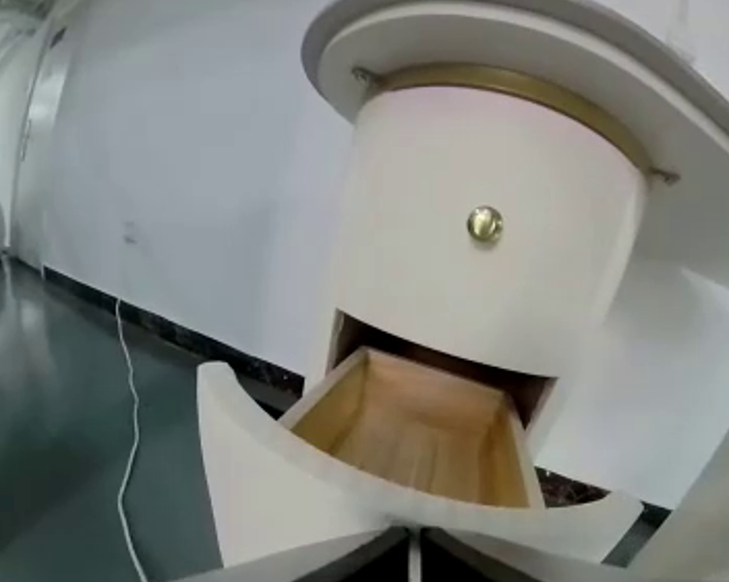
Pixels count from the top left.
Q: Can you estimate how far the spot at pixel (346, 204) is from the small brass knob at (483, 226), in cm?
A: 16.1
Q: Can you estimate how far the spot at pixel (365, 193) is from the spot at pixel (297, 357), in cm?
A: 76.6
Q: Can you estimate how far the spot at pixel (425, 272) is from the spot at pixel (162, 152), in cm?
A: 136.1
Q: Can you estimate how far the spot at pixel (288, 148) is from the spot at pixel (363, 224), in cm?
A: 77.2
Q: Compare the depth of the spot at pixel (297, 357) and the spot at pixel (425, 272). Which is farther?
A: spot at pixel (297, 357)
